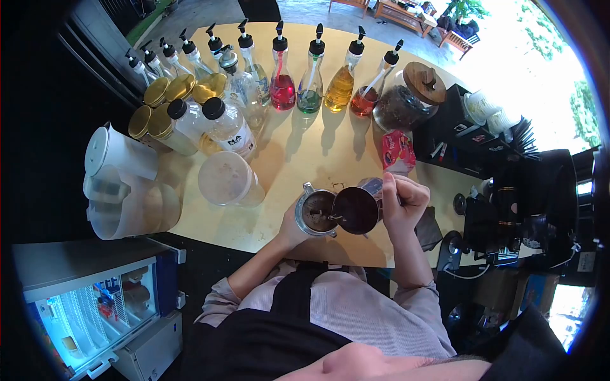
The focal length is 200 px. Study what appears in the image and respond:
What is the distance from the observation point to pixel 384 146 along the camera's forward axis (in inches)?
20.32

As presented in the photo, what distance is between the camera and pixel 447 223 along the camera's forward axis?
53.3 cm

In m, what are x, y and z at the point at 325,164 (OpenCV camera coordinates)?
(0.043, -0.087, 0.518)

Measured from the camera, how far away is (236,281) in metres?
0.40

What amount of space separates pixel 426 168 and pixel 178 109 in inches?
27.09

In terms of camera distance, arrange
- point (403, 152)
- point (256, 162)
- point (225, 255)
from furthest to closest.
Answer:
1. point (225, 255)
2. point (256, 162)
3. point (403, 152)

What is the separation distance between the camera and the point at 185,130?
14.46 inches

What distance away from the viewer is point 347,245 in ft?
1.65

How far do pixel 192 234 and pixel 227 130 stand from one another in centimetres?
32.3

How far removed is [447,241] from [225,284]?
2.218 feet

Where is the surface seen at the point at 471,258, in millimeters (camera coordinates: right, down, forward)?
(634, 240, 536)

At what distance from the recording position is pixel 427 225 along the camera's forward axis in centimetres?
50.8

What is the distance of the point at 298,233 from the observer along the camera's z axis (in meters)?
0.45

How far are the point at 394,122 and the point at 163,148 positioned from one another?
0.71 metres

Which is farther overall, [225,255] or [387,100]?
[225,255]

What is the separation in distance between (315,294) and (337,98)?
1.521 ft

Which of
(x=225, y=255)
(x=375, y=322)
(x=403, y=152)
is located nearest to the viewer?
(x=375, y=322)

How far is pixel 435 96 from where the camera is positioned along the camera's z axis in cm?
33.9

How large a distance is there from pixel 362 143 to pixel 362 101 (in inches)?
4.88

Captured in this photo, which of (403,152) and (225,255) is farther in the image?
(225,255)

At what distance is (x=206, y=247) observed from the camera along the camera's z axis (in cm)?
136.4

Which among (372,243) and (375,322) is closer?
(375,322)

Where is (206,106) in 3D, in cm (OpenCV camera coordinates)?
(-17.8, -15.6, 27.9)
